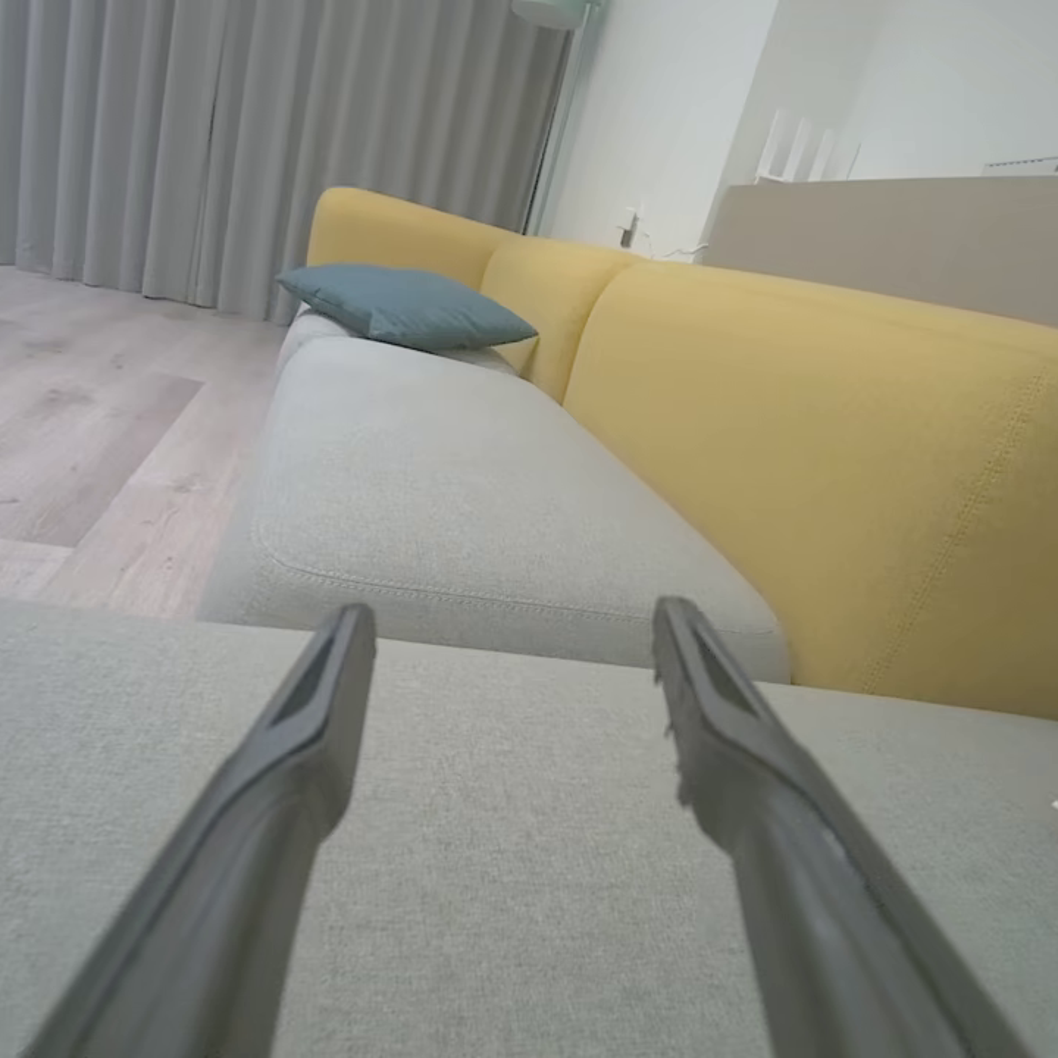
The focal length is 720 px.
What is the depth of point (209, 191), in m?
3.197
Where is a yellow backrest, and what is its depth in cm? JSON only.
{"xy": [929, 460], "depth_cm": 66.0}
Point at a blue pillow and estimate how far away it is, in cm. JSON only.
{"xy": [400, 306], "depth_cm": 160.0}
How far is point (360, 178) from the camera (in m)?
3.301
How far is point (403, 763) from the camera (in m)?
0.330
